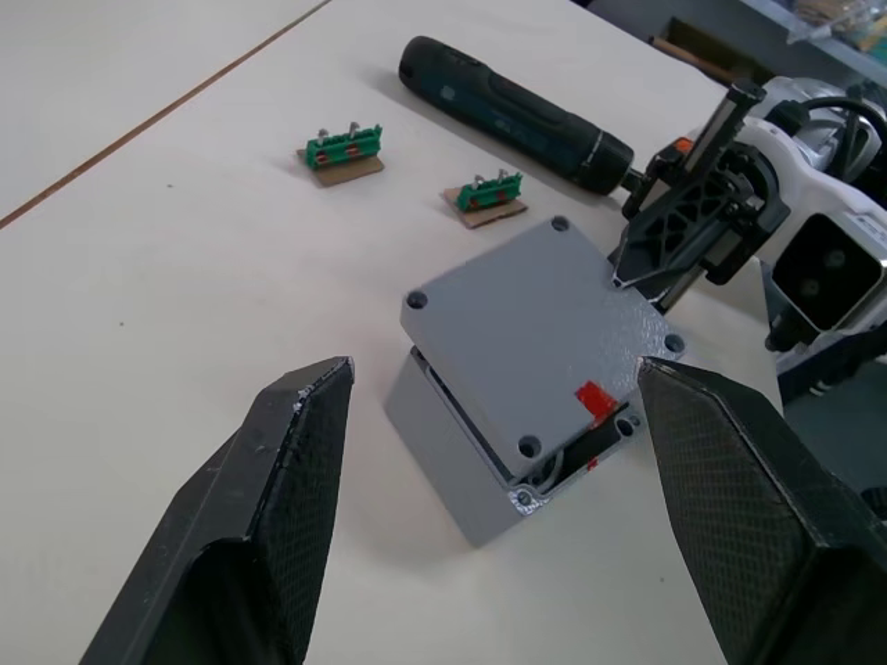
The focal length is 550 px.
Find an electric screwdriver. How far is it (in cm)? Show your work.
Position in the image: (441, 75)
Edge pixels: (403, 54), (624, 176)
Size in the image = √((624 - 403)² + (176 - 54)²) = 252 px
True size ≈ 16.7 cm
Distance = focal length × true size / size in the image = 550 × 16.7 / 252 = 36.4 cm
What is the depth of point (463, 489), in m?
0.198
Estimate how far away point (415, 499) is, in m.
0.210
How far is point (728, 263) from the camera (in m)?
0.242
